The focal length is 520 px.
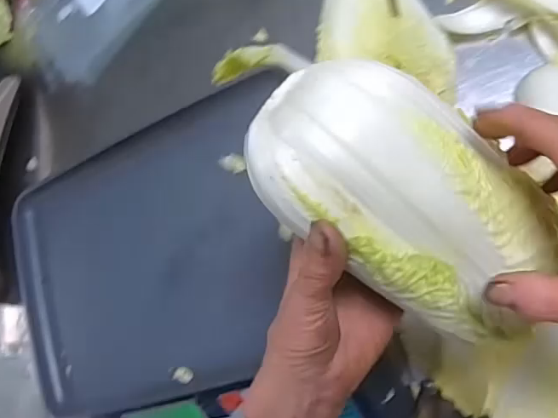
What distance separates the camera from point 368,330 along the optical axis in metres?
0.272

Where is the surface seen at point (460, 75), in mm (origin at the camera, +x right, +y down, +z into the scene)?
(188, -143, 514)

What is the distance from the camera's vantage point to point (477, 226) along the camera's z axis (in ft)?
0.711

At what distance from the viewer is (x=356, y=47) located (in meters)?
0.498

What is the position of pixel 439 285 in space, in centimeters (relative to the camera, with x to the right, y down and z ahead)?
(7.1, 3.3, 22.1)

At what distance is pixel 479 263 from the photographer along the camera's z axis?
0.219m

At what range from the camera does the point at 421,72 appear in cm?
47.8

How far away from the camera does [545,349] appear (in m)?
0.334

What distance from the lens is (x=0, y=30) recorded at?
767 millimetres

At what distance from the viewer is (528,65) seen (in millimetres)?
489

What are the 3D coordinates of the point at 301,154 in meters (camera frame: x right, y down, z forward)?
(0.009, -0.023, 0.217)

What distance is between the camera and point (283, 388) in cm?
25.9
